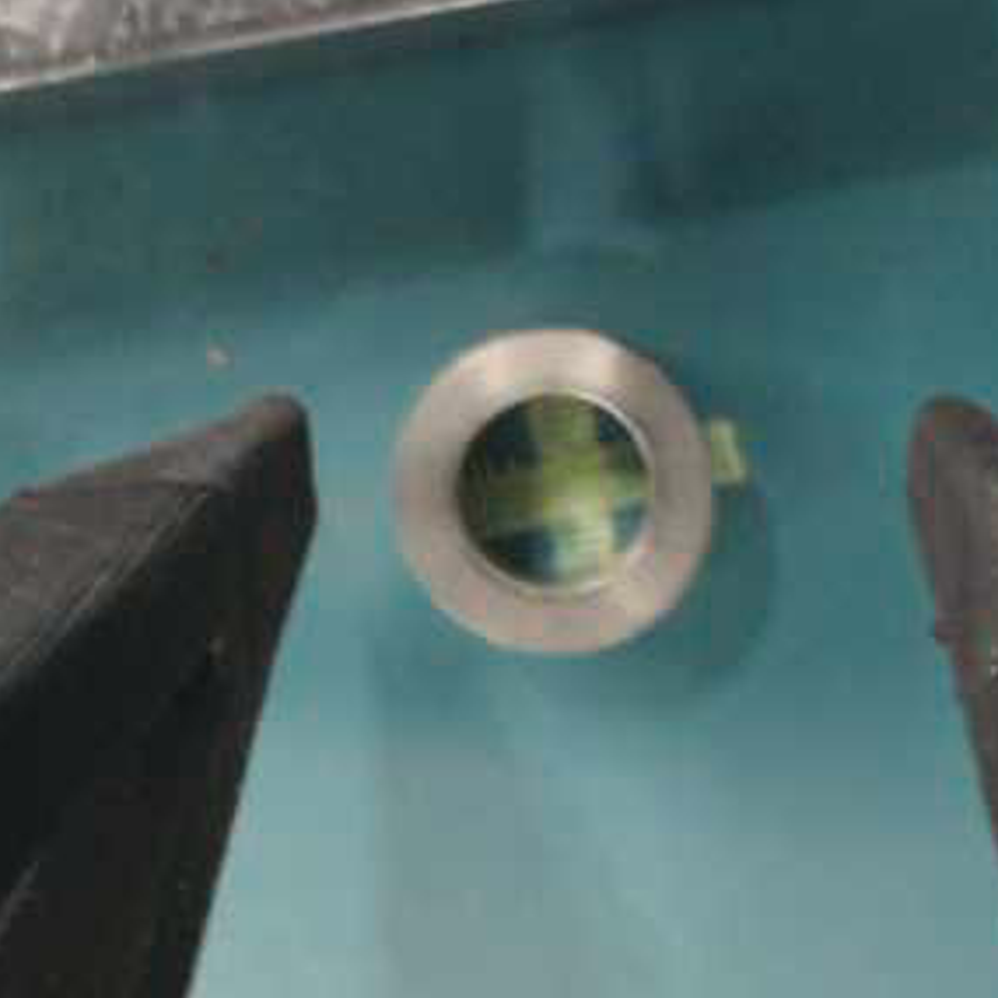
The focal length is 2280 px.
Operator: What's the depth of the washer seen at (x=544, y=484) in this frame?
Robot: approximately 18.4 centimeters
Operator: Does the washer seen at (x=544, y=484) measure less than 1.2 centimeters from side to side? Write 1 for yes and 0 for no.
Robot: 0
